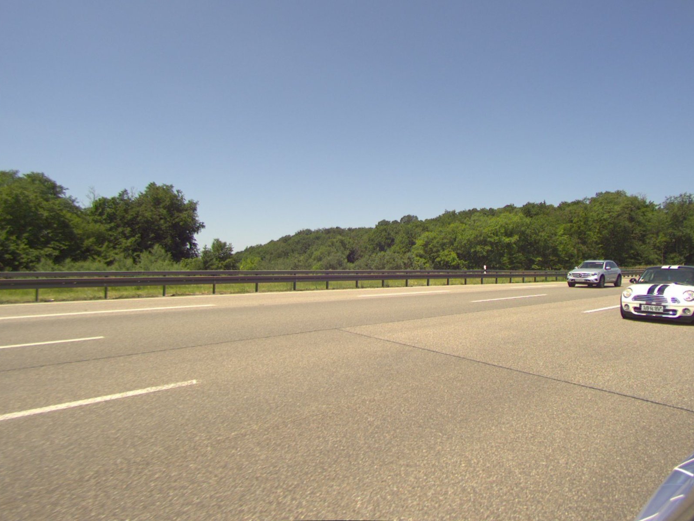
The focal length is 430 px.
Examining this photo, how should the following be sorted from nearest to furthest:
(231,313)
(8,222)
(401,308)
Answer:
(231,313) → (401,308) → (8,222)

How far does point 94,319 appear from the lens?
9.78m

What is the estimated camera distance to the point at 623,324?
9.85 meters

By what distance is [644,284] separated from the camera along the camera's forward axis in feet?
36.9

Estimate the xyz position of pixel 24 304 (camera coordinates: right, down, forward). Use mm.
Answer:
(-9556, 1251, 12691)

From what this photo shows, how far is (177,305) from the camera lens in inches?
506

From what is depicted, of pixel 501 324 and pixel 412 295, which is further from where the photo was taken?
pixel 412 295

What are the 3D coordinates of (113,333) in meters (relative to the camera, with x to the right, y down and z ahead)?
(-4.40, 1.32, 8.08)

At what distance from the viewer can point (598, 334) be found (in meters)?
8.46

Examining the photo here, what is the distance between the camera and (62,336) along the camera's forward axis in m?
7.62

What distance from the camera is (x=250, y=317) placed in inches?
415

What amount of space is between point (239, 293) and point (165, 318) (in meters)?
7.63

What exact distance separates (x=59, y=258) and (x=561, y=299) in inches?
3148

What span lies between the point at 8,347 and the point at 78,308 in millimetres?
5500

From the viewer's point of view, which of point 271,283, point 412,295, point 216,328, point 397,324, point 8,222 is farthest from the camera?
point 8,222

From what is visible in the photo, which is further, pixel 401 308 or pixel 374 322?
pixel 401 308

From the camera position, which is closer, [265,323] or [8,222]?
[265,323]

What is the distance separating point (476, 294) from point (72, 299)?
1529 centimetres

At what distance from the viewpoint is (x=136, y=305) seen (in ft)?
41.7

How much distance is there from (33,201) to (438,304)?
79.6 metres

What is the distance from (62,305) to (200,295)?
15.6 ft

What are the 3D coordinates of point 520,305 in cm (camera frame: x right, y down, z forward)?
(553, 138, 1376)

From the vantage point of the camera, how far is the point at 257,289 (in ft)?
64.6
